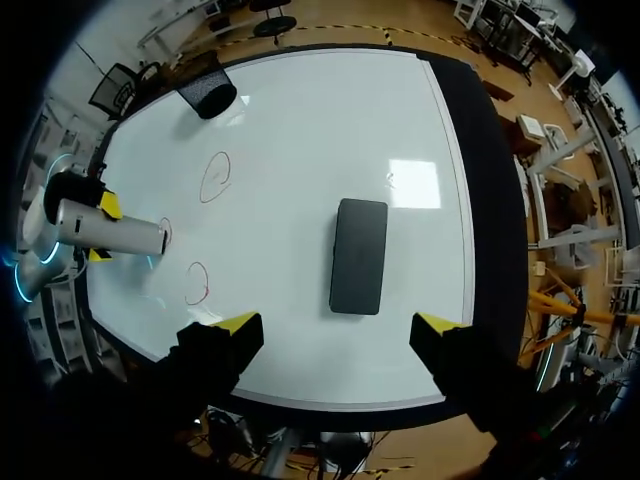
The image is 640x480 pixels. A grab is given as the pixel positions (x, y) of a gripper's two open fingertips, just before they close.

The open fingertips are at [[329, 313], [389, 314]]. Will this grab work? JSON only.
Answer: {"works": false, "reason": "off_balance"}

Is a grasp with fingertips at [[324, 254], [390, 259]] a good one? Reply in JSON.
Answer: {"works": true}

